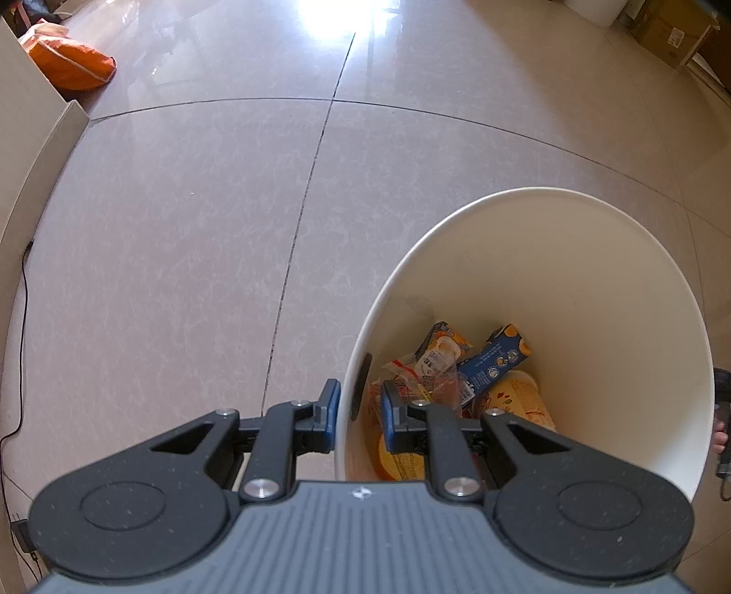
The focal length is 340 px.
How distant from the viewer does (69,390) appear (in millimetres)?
368

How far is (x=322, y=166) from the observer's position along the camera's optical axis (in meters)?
0.435

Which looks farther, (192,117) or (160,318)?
(192,117)

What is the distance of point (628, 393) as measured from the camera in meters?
0.203

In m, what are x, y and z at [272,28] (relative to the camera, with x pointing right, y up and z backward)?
(-0.169, 0.563, -0.514)

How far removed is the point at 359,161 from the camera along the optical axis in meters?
0.437

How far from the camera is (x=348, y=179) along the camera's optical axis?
430 mm

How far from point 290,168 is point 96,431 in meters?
0.445

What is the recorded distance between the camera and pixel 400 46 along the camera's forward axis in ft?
1.627

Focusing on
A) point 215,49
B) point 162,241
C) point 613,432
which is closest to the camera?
point 613,432

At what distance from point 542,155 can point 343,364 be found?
1.389 ft

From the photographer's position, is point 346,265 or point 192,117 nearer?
point 346,265

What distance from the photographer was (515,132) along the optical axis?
1.491 feet

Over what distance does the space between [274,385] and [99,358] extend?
0.843 ft

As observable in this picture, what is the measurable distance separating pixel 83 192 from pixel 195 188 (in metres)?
0.249

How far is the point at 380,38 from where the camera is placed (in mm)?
502

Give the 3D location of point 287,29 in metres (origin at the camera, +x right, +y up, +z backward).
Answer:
(-0.136, 0.550, -0.511)
